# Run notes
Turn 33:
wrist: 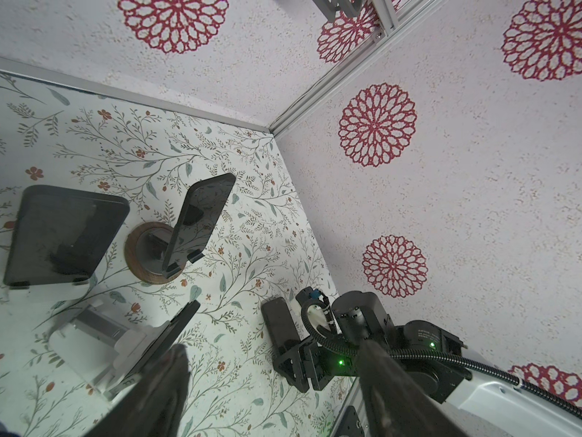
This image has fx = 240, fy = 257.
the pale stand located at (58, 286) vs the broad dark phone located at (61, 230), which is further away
the pale stand

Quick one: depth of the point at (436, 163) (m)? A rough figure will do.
0.63 m

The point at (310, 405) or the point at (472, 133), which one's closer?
the point at (310, 405)

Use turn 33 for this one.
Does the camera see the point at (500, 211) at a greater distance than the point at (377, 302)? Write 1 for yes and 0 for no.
1

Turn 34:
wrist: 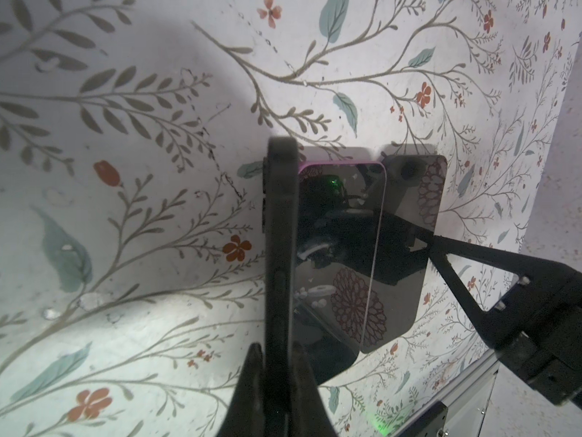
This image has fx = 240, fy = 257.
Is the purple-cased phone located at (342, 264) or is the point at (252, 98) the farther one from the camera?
the purple-cased phone located at (342, 264)

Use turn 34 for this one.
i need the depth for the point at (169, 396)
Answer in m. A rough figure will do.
0.12 m

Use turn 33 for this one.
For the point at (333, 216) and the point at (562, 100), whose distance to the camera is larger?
the point at (333, 216)

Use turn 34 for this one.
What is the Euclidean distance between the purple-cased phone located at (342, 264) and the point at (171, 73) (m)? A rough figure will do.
0.13 m

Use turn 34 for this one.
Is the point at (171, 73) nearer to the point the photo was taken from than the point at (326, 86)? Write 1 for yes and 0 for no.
1

